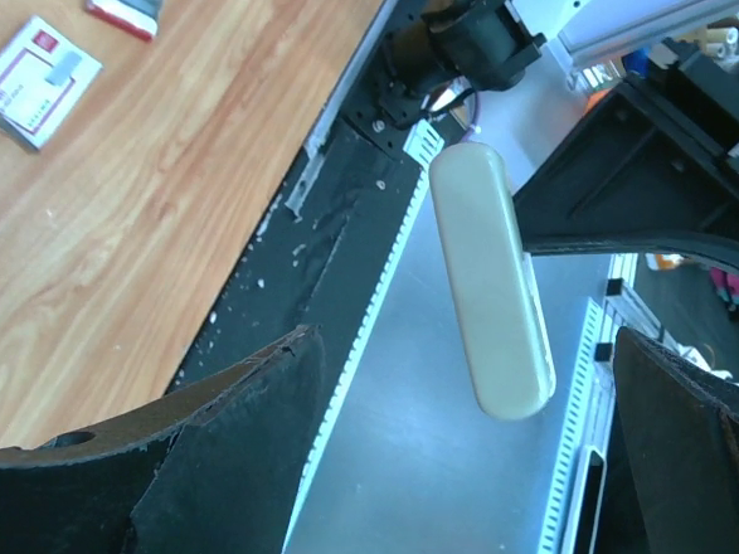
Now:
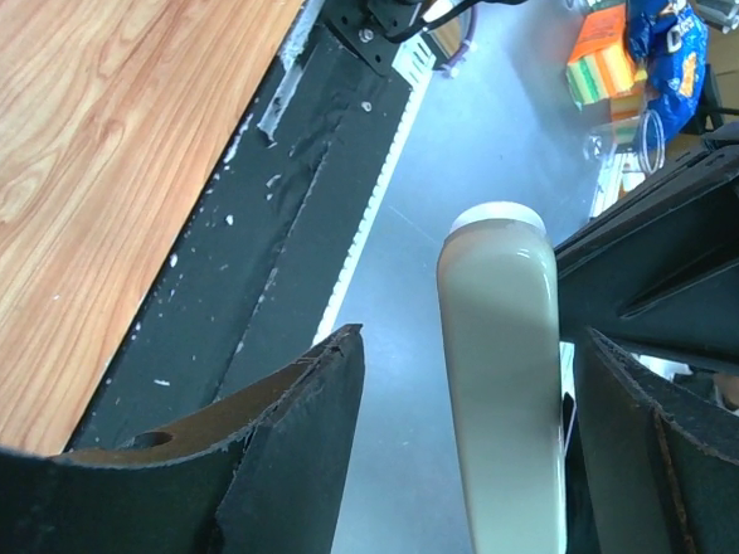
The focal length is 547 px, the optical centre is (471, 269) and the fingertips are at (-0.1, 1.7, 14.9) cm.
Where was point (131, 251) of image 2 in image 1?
[178, 309]
